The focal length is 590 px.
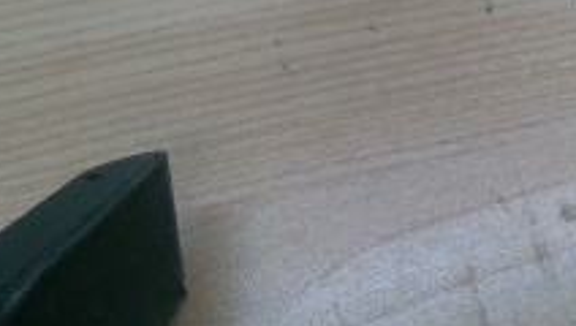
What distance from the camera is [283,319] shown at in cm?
9.7

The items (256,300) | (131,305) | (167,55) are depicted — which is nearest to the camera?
(131,305)

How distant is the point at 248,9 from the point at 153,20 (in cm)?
2.0

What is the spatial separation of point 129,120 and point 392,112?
0.05m

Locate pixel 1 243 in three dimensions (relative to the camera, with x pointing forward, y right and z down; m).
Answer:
(0.070, -0.030, 0.008)

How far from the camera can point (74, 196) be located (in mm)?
78

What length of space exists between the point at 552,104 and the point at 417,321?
47 mm

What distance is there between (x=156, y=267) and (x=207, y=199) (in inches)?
1.01

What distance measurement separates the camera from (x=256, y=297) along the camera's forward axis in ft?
0.33

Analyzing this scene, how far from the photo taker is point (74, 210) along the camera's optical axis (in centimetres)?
7.5

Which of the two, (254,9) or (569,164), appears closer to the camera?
(569,164)

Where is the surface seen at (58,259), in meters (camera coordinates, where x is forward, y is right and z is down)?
(0.067, -0.023, 0.010)

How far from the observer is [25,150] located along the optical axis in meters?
0.12

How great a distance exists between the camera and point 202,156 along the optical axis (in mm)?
113

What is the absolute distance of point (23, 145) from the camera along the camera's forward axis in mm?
120

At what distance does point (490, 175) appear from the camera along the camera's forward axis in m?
0.10

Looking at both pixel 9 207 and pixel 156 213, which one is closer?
pixel 156 213

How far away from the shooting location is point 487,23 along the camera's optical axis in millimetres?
113

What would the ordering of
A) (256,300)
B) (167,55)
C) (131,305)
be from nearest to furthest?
1. (131,305)
2. (256,300)
3. (167,55)

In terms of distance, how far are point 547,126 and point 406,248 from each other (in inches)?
1.37

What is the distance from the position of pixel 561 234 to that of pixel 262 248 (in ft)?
0.17

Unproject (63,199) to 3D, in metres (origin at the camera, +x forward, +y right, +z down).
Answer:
(0.078, -0.026, 0.004)

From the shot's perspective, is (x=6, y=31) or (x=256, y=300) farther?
(x=6, y=31)
